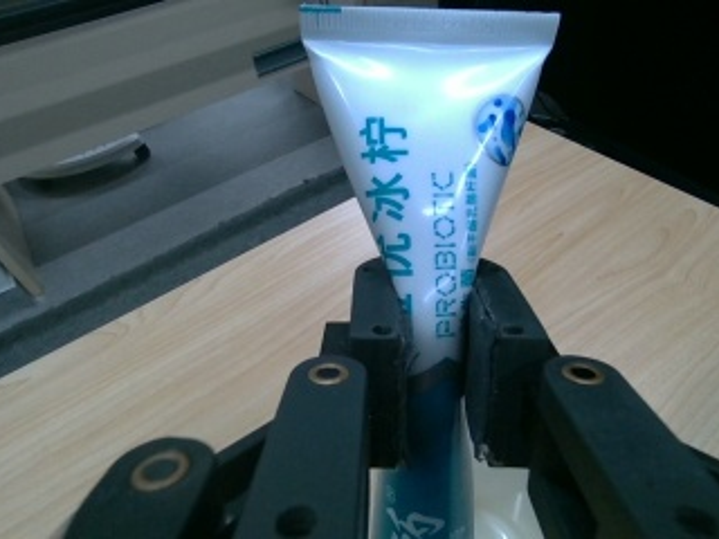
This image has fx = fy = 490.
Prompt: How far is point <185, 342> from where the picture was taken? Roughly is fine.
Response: Roughly 411 mm.

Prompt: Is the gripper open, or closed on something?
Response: Closed on a tube

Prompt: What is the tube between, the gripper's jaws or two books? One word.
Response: Jaws

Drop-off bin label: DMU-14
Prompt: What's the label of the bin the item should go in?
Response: The item should go in bin DMU-14.

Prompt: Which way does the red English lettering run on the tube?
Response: It's blue-green, not red, and runs lengthwise

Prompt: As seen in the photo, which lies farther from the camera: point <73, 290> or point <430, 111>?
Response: Probably point <73, 290>.

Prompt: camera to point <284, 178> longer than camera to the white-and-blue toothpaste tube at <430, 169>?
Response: Yes

